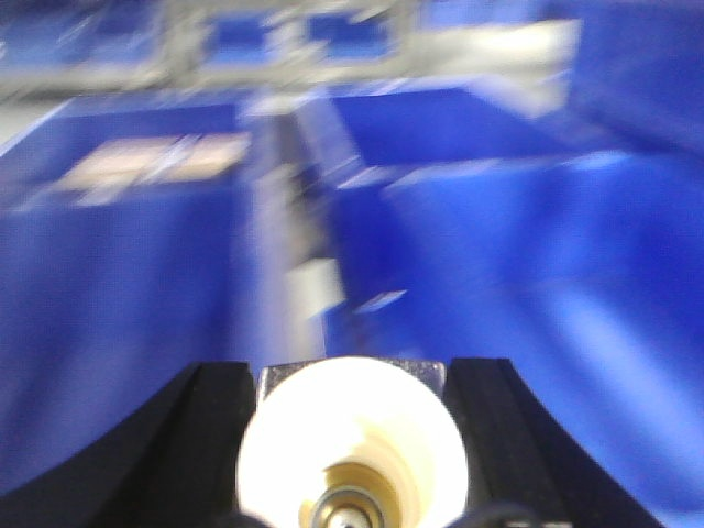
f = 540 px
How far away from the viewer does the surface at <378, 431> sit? 115 mm
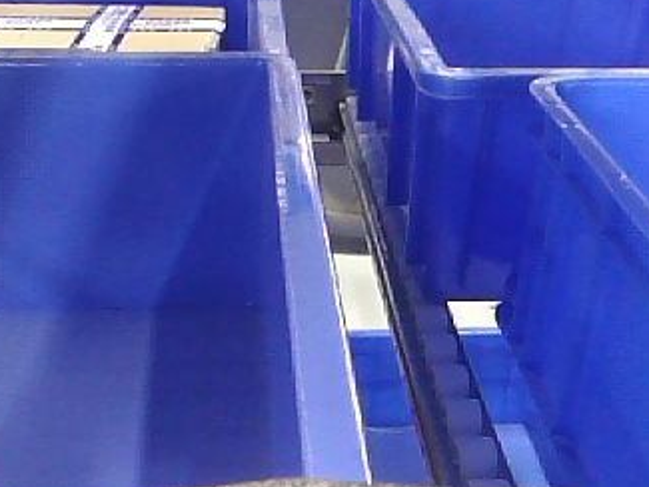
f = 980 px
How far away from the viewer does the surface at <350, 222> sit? 893 mm
